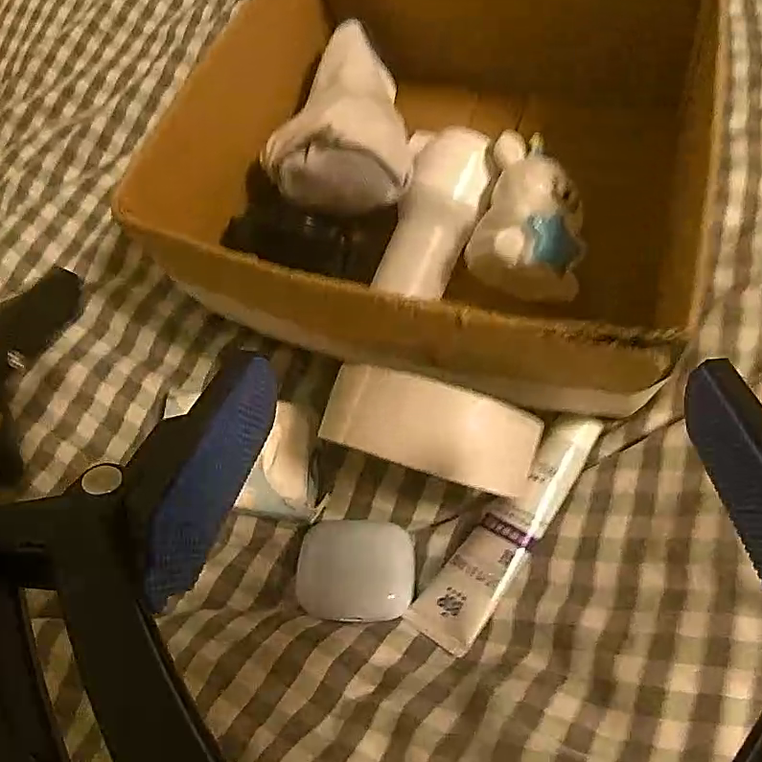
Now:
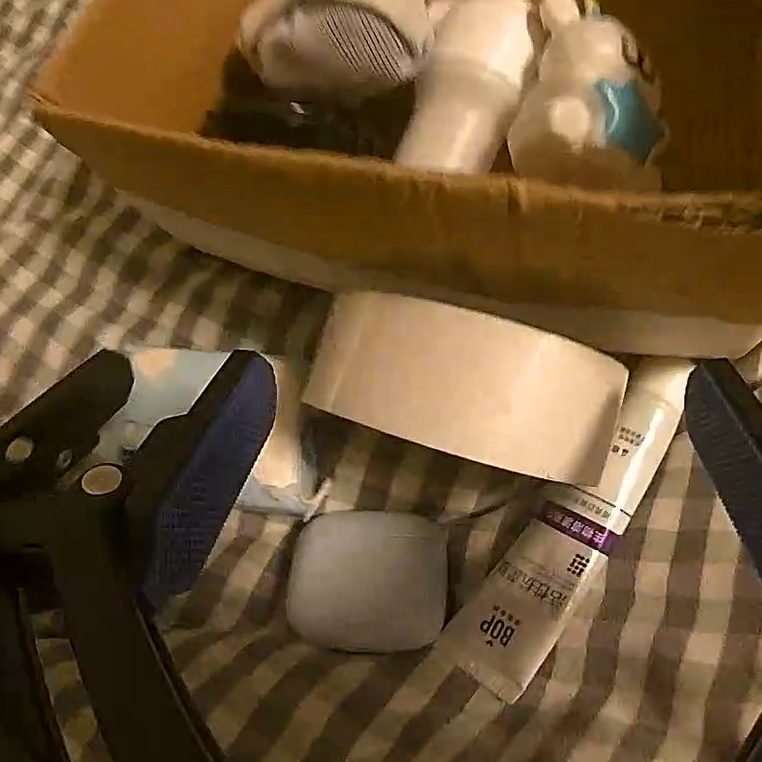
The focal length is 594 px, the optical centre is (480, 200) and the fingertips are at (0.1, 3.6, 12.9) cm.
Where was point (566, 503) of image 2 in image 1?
[499, 514]
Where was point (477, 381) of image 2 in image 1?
[438, 429]
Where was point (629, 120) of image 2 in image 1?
[553, 243]
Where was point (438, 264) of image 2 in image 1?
[409, 349]
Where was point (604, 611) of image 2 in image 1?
[526, 594]
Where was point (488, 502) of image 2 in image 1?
[444, 515]
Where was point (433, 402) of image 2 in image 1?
[409, 442]
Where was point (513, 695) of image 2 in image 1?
[461, 651]
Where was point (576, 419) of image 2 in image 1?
[506, 456]
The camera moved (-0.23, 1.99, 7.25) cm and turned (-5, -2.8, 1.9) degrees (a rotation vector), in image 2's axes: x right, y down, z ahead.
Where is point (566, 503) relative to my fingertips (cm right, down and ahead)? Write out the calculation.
Same point in image 1: (499, 514)
Lens distortion: too large to triangulate
Depth: about 16.0 cm
Right of the camera: about 2.6 cm
Down from the camera: about 9.0 cm
From the fingertips = (right, down, depth) - fingertips = (2.6, 9.0, 16.0) - (0.1, 3.6, 12.9) = (2.5, 5.4, 3.1) cm
Would the fingertips close on that exact spot? no
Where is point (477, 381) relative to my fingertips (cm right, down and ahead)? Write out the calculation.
Same point in image 1: (438, 429)
Lens distortion: too large to triangulate
Depth: about 12.3 cm
Right of the camera: about -0.1 cm
Down from the camera: about 3.9 cm
From the fingertips = (right, down, depth) - fingertips = (-0.1, 3.9, 12.3) - (0.1, 3.6, 12.9) = (-0.2, 0.3, -0.6) cm
Would the fingertips close on that exact spot? yes
